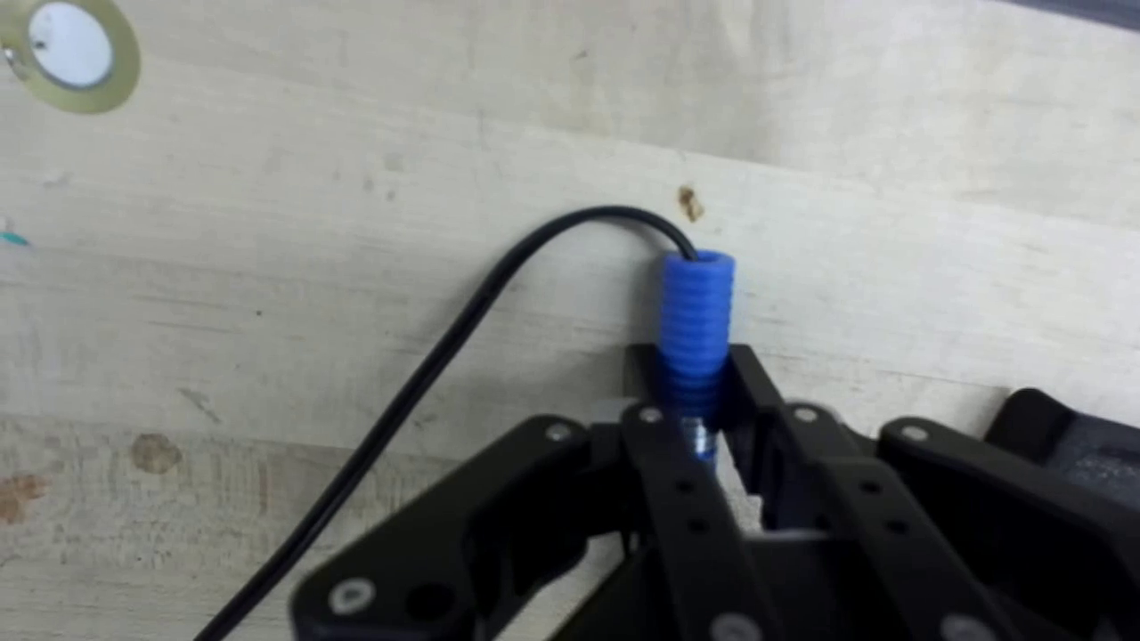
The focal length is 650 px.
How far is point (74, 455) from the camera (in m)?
0.17
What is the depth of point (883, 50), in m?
0.15
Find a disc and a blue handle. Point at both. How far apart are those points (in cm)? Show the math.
Disc: at (71, 50), depth: about 13.7 cm
Blue handle: at (697, 312), depth: about 15.4 cm
Gap across the image: about 14.5 cm
Depth gap = 15.4 - 13.7 = 1.7 cm
Total distance = sqrt(gap across the image^2 + depth gap^2) = sqrt(14.5^2 + 1.7^2) = 14.6 cm
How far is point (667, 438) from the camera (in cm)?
11.8
